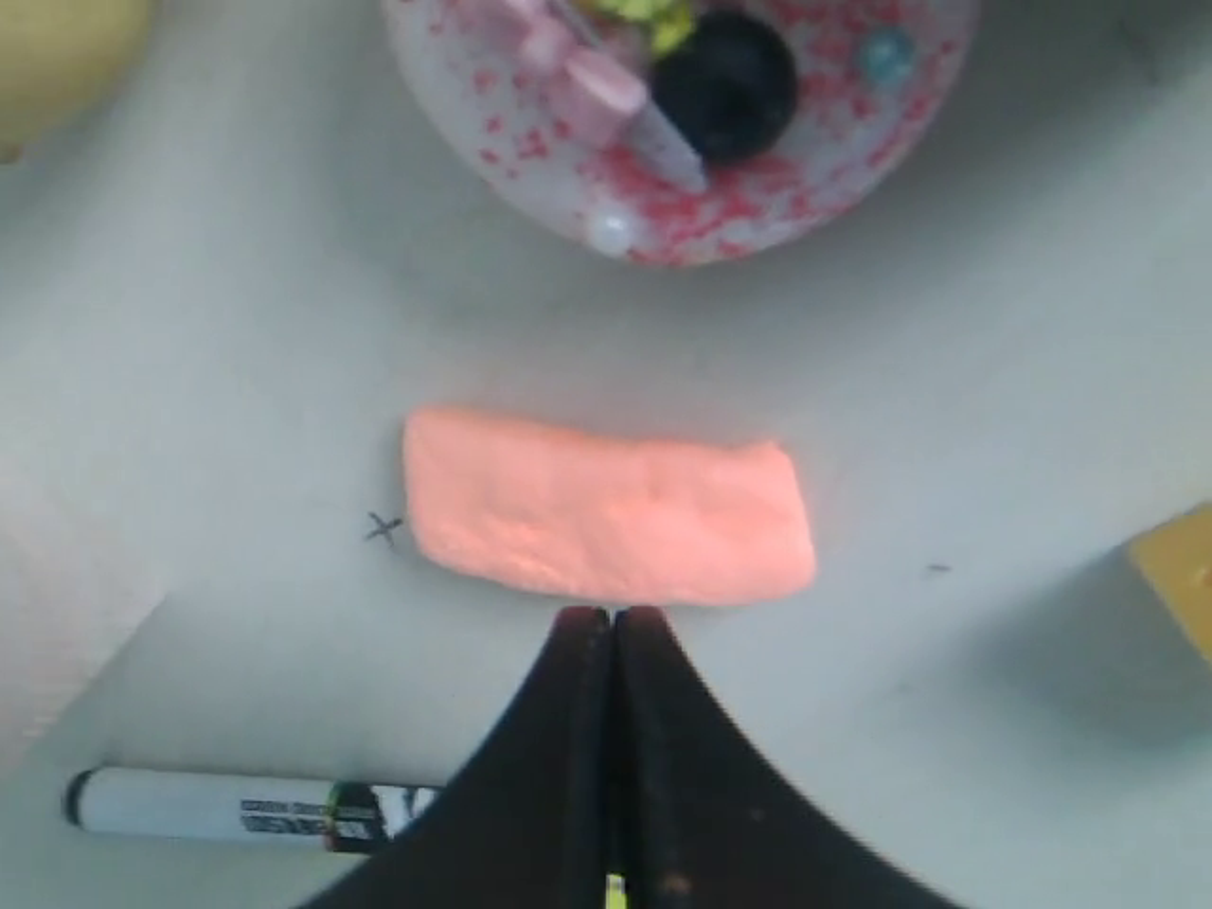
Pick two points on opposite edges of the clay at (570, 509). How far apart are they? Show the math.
True size ≈ 7.5 cm
Edge pixels: (406, 491), (811, 536)
Size in pixels = √((811 − 406)² + (536 − 491)²) = 407 px
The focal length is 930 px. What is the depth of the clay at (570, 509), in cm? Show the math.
Distance = focal length × true size ÷ size in pixels = 930 × 7.5 ÷ 407 = 17.1 cm
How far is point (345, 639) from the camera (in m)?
0.21
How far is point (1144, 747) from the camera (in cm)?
18.3
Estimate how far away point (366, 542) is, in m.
0.20
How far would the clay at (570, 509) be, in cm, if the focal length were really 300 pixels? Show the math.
Distance = focal length × true size ÷ size in pixels = 300 × 7.5 ÷ 407 = 5.5 cm
